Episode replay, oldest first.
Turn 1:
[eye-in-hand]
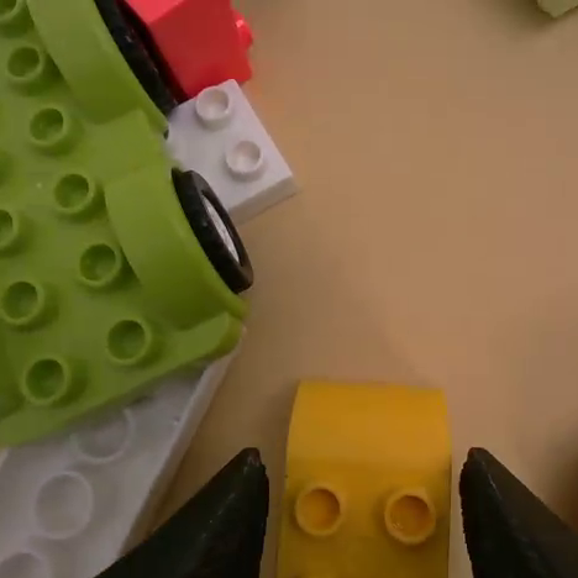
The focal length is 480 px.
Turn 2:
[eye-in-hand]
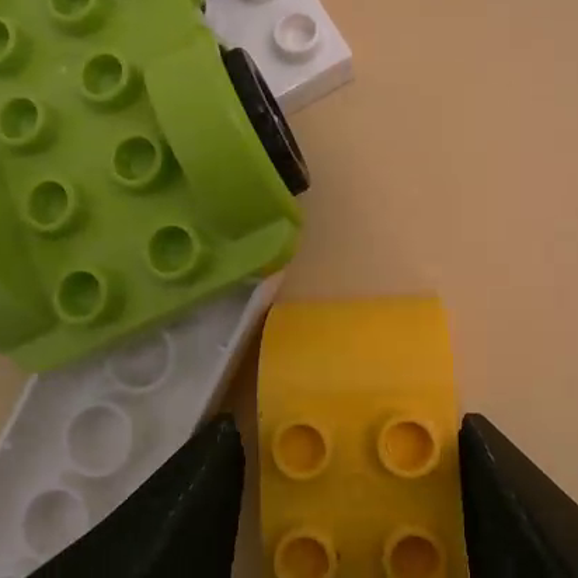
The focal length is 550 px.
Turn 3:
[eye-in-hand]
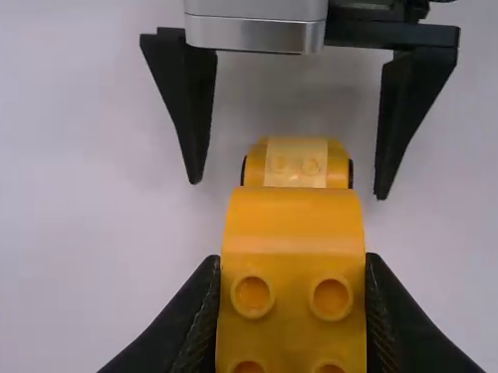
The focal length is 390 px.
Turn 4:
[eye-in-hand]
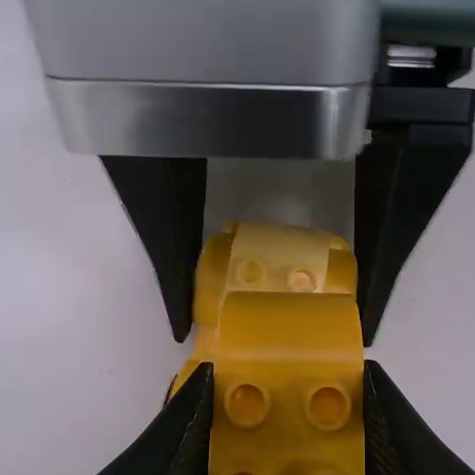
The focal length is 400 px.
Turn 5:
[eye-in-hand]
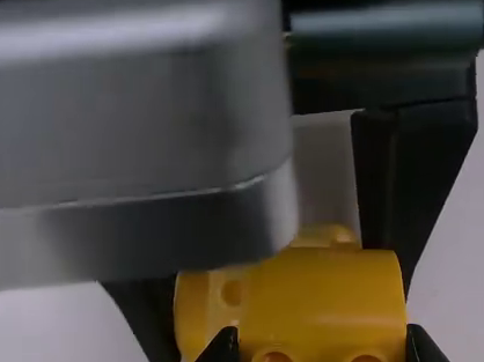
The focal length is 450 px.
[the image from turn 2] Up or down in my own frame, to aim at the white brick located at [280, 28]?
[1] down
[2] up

[2]

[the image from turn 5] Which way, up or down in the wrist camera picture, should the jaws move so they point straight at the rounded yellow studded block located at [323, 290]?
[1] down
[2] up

[2]

